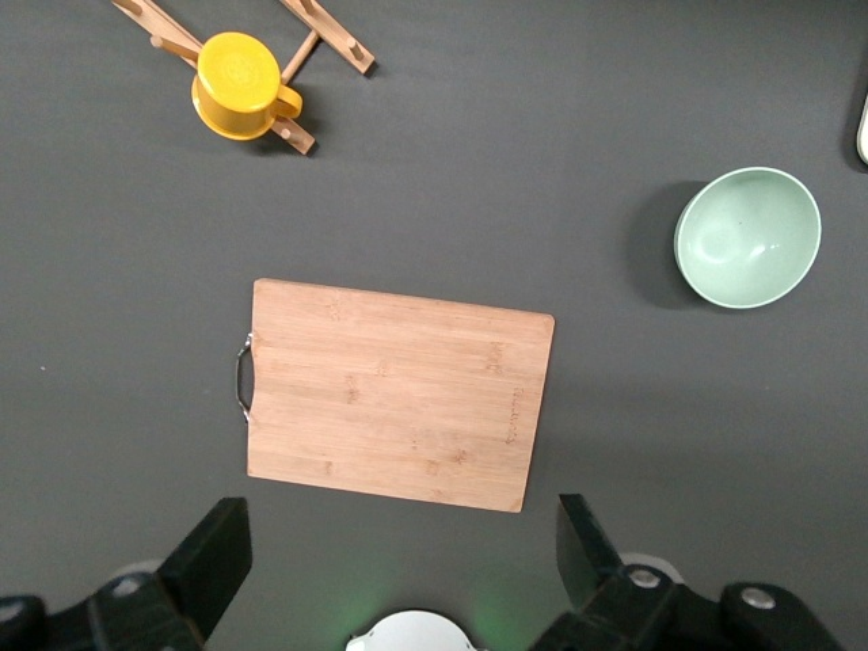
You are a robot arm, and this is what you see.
Prompt: With only a small cloth at hand, which would be harder to cover completely, the cutting board @ (396, 396) or the yellow cup?
Response: the cutting board

Prompt: Should the robot plan a wider path for the cutting board @ (396, 396) than for the yellow cup?
Response: yes

Prompt: If you counted objects on each side of the photo's vertical midline, which side's count, left or right, would include the yellow cup?
Response: left

